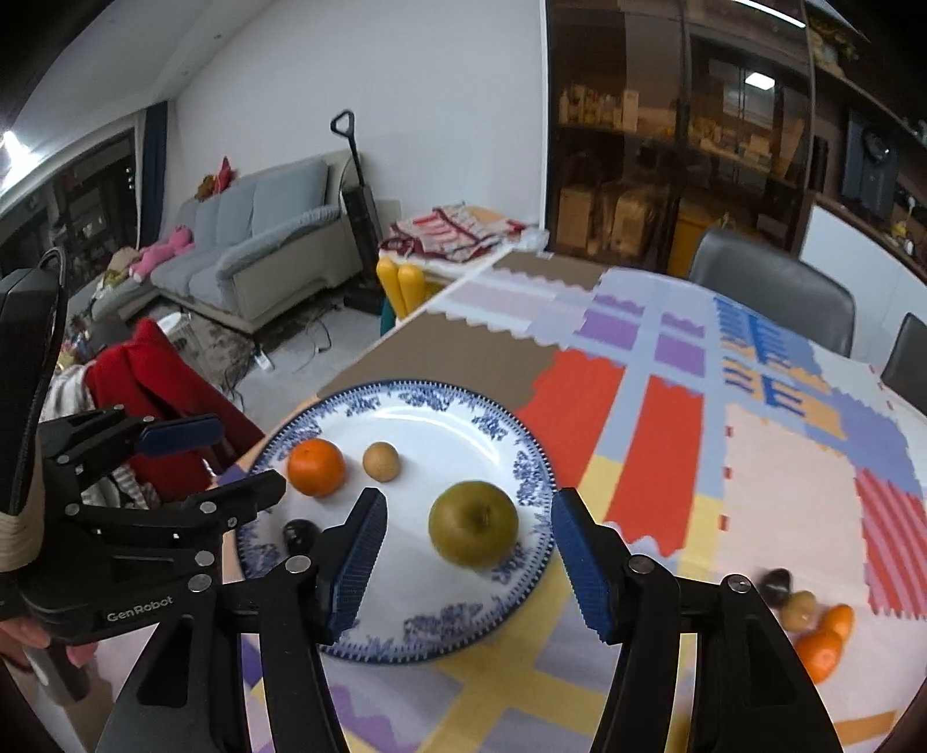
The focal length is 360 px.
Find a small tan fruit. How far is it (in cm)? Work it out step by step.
Pixel: (381, 461)
Opposite edges: (367, 447), (396, 476)
Size in the image = sqrt((396 - 367)^2 + (476 - 447)^2) = 41 px
Physical size ≈ 2.7 cm
Distance from the camera = focal length * physical size / size in the image = 360 * 2.7 / 41 = 23.7 cm
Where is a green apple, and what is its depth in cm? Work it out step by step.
Pixel: (474, 523)
Opposite edges: (433, 504), (515, 545)
Size in the image = sqrt((515 - 433)^2 + (545 - 504)^2) = 92 px
Physical size ≈ 4.7 cm
Distance from the camera = focal length * physical size / size in the image = 360 * 4.7 / 92 = 18.4 cm
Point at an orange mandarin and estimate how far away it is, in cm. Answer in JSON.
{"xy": [316, 467], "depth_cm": 20.8}
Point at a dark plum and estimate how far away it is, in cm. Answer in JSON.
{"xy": [300, 533], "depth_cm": 18.0}
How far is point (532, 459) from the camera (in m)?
0.236
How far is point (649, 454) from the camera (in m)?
0.247
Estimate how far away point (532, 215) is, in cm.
139.3
